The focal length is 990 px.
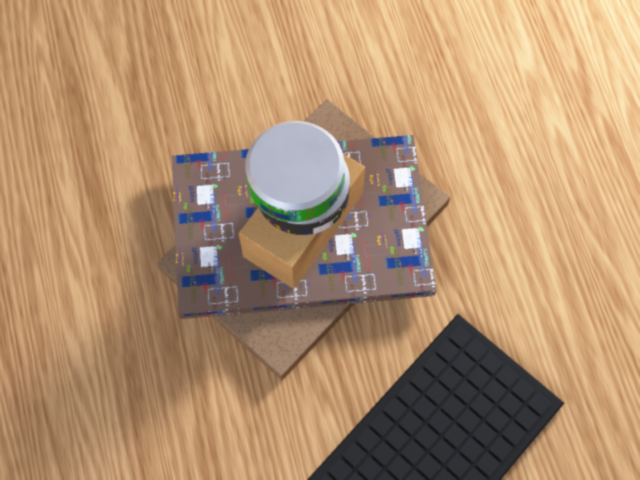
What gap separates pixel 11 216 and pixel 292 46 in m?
0.350

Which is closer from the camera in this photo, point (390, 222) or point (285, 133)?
point (285, 133)

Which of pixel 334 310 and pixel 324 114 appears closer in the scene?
pixel 334 310

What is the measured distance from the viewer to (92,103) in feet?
3.467

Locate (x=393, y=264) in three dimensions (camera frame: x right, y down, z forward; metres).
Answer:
(0.071, 0.024, 0.949)

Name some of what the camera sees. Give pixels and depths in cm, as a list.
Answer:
- can (295, 171): 84.0 cm

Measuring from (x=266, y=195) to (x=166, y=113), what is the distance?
26.8 cm

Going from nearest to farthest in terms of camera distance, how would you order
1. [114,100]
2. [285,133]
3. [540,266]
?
[285,133]
[540,266]
[114,100]

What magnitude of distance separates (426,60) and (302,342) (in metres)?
0.350

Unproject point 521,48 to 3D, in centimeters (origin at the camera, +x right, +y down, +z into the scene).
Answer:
(22.1, -21.0, 108.0)

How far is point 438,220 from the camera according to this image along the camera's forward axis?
100.5 cm

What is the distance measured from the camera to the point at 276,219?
87.1cm

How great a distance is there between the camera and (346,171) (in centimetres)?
88.1

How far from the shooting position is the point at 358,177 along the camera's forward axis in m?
0.918

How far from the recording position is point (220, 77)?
1.068 metres

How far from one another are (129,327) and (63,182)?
0.176m

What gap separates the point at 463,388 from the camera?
923mm

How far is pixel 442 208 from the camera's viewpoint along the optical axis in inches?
39.31
